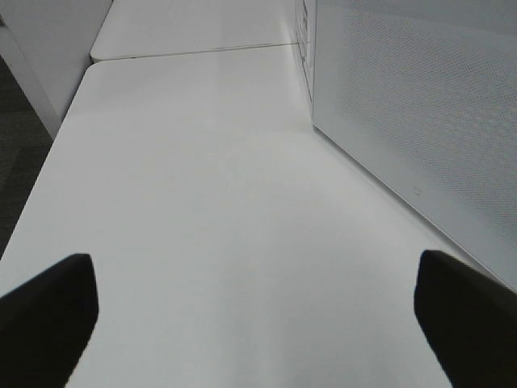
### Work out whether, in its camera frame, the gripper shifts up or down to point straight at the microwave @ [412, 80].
up

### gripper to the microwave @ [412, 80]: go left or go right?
right

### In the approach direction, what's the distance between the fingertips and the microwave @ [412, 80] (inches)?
around 10.1 inches

